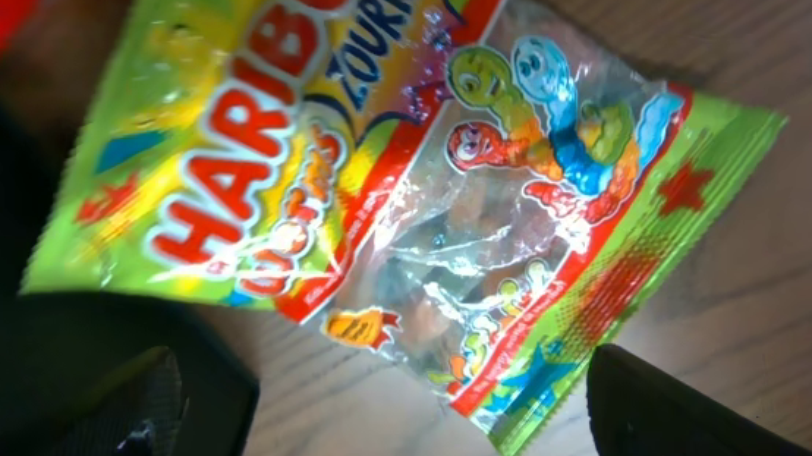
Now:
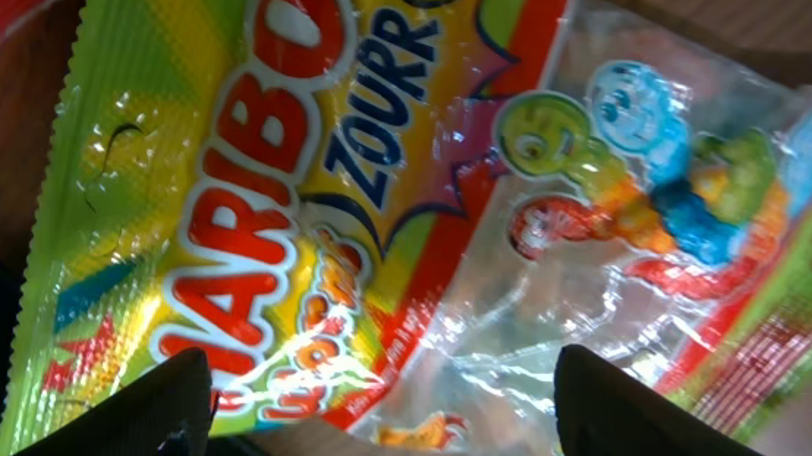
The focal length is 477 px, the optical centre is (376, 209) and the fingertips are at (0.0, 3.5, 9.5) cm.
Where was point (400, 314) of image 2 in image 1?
[362, 197]
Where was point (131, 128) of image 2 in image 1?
[186, 27]
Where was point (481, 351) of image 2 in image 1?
[419, 245]
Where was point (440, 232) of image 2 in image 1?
[399, 135]
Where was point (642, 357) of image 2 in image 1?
[536, 266]
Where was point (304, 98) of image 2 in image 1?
[317, 23]
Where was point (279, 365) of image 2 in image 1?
[260, 243]
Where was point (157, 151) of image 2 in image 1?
[200, 51]
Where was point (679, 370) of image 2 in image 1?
[562, 282]
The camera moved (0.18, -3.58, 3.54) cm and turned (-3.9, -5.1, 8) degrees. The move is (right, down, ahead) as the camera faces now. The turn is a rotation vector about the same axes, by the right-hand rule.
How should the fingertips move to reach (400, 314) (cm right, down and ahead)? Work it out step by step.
Same point in image 1: (362, 197)
Lens distortion: small
Corrected for the turn = (362, 197) rotated by (3.9, 5.1, -8) degrees = (401, 164)
Shift in y = 164 - 314 = -150 px
Pixels from centre = 164 - 209 = -45 px
Depth = (focal length * move down - pixels from centre * move ahead) / shift = (477 * (-3.58) - (-45) * 3.54) / (-150) = (-1707.66 - (-159.3)) / (-150) = -1548.36 / (-150) = 10.3 cm
Right of the camera = (x - centre x) * depth / focal length = (400 - 376) * 10.3 / 477 = 0.5 cm
Down from the camera = (y - centre y) * depth / focal length = (314 - 209) * 10.3 / 477 = 2.3 cm
From the fingertips = (right, down, depth) - fingertips = (0.5, 2.3, 10.3) - (0.0, 3.5, 9.5) = (0.5, -1.2, 0.8) cm
Between the fingers? maybe
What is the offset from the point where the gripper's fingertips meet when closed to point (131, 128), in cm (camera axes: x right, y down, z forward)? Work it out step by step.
Same point in image 1: (186, 27)
Lens distortion: small
Corrected for the turn = (186, 27) rotated by (3.9, 5.1, -8) degrees = (204, 21)
Shift in y = 21 - 128 = -107 px
Pixels from centre = 21 - 209 = -188 px
Depth = (focal length * move down - pixels from centre * move ahead) / shift = (477 * (-3.58) - (-188) * 3.54) / (-107) = (-1707.66 - (-665.52)) / (-107) = -1042.14 / (-107) = 9.7 cm
Right of the camera = (x - centre x) * depth / focal length = (131 - 376) * 9.7 / 477 = -5.0 cm
Down from the camera = (y - centre y) * depth / focal length = (128 - 209) * 9.7 / 477 = -1.6 cm
From the fingertips = (right, down, depth) - fingertips = (-5.0, -1.6, 9.7) - (0.0, 3.5, 9.5) = (-5.0, -5.1, 0.2) cm
Between the fingers? no
